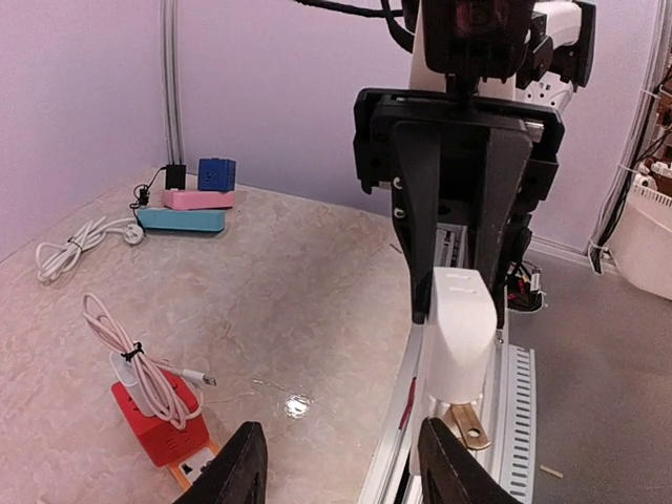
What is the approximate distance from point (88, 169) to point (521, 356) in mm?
862

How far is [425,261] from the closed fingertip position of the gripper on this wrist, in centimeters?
6.8

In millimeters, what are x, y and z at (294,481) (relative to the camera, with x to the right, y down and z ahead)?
(-39, 210, 295)

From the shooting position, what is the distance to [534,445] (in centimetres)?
32.5

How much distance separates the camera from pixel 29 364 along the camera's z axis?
34.3 centimetres

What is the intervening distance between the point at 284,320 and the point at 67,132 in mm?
576

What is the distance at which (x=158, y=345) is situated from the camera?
40.8 cm

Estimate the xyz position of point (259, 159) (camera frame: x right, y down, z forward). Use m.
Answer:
(-0.180, -0.218, 0.835)

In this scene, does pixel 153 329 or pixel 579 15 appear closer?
pixel 579 15

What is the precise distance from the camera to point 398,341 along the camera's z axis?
1.487 feet

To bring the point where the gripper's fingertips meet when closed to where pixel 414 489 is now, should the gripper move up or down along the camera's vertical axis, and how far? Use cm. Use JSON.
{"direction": "down", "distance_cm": 17.1}

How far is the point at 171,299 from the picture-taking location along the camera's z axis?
0.48m

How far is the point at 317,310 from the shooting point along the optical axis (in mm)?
489

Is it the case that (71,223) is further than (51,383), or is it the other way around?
(71,223)

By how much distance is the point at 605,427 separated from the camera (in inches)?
13.21

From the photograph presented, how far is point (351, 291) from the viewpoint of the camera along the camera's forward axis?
0.53 m

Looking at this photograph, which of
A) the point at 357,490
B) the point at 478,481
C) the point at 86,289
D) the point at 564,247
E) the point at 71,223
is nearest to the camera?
the point at 478,481

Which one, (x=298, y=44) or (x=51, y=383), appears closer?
(x=51, y=383)

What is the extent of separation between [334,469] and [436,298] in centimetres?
28.4

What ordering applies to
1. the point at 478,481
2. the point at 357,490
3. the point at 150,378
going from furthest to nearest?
1. the point at 357,490
2. the point at 150,378
3. the point at 478,481

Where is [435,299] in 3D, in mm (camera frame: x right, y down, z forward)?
(28, 14, 104)

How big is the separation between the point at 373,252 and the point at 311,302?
163 millimetres

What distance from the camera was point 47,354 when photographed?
36.3 cm

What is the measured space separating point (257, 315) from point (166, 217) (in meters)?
0.26

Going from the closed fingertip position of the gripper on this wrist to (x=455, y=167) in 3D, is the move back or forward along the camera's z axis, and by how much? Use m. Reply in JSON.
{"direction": "forward", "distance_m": 0.067}

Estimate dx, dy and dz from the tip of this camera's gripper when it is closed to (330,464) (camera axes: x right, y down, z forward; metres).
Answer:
(-0.008, 0.150, 0.219)

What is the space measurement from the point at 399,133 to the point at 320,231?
1.671 feet
